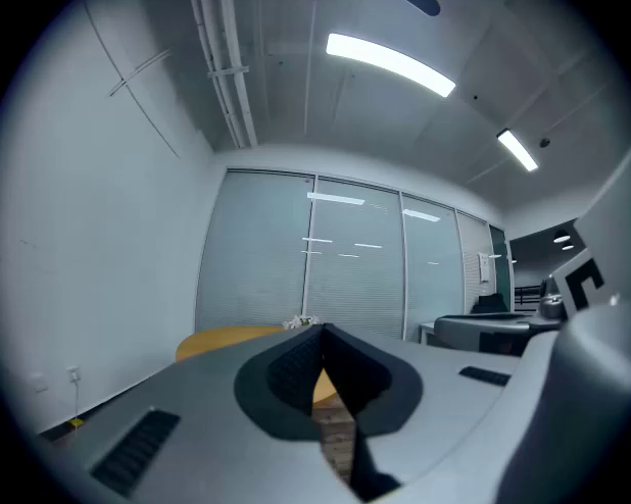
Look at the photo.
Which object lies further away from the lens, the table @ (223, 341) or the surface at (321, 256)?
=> The surface at (321, 256)
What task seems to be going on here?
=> No clear task is visible
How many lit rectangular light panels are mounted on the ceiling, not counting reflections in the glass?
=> Two
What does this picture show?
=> A wide fisheye view of an office-like room with frosted glass partitions, white walls and ceiling lights, seen past a grey and black device in the foreground.
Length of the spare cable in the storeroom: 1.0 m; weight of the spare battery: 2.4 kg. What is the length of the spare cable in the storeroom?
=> 1.0 m
